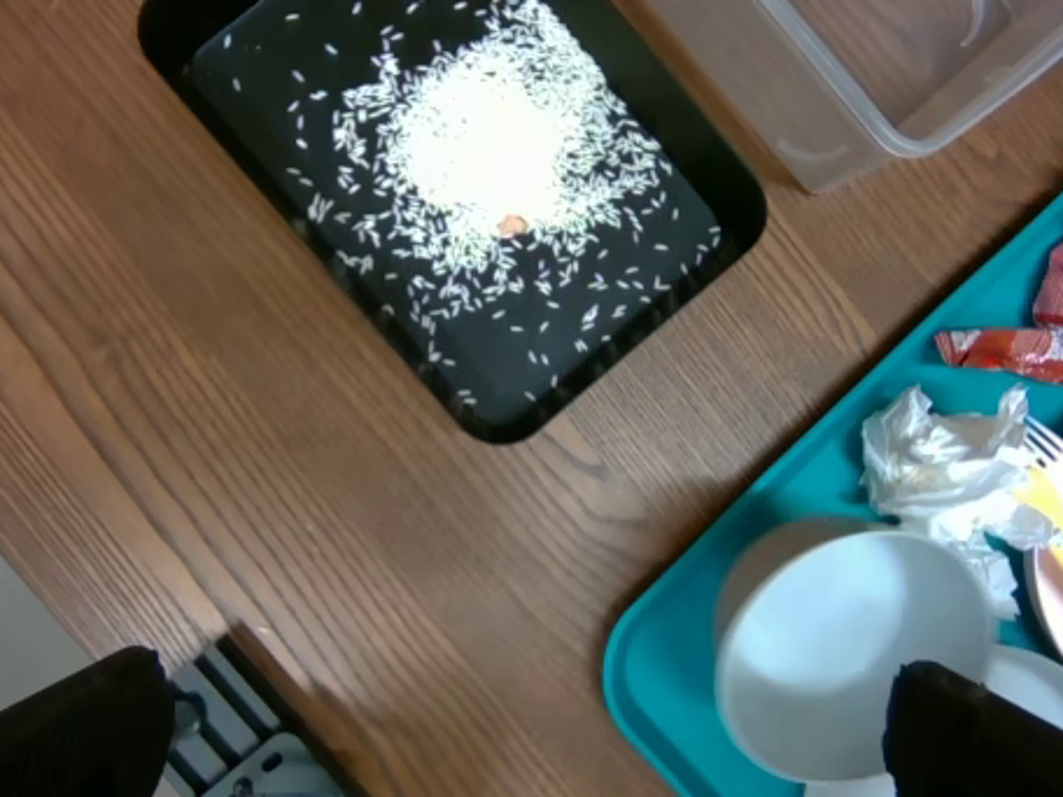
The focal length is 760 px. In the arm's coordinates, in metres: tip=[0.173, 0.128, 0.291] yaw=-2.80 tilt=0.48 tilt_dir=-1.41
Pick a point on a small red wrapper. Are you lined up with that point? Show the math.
Small red wrapper: pixel (1033, 353)
Where the gripper would land: (473, 494)
Gap right in the picture ≈ 0.290 m
Gap up in the picture ≈ 0.077 m
Picture right, in the arm's axes = (cos(yaw), sin(yaw)) = (cos(-2.80), sin(-2.80)) = (-0.942, -0.335)
Picture up, in the arm's axes = (-sin(yaw), cos(yaw)) = (0.335, -0.942)
Move = gap right × picture right + gap up × picture up = 0.290 × (-0.942, -0.335) + 0.077 × (0.335, -0.942) = (-0.247, -0.170) m
New position = tip + move = (0.173, 0.128) + (-0.247, -0.170) = (-0.074, -0.042) m
Length of the move = √((-0.247)² + (-0.170)²) = 0.300 m
Lined up (within 0.02 m)? 0.300 ≥ 0.02, so no
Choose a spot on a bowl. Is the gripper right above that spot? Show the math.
Bowl: pixel (852, 597)
Where the gripper would land: (473, 494)
Gap right in the picture ≈ 0.179 m
Gap up in the picture ≈ -0.043 m
Picture right, in the arm's axes = (cos(yaw), sin(yaw)) = (cos(-2.80), sin(-2.80)) = (-0.942, -0.335)
Picture up, in the arm's axes = (-sin(yaw), cos(yaw)) = (0.335, -0.942)
Move = gap right × picture right + gap up × picture up = 0.179 × (-0.942, -0.335) + (-0.043) × (0.335, -0.942) = (-0.183, -0.019) m
New position = tip + move = (0.173, 0.128) + (-0.183, -0.019) = (-0.010, 0.109) m
Length of the move = √((-0.183)² + (-0.019)²) = 0.184 m
Lined up (within 0.02 m)? 0.184 ≥ 0.02, so no
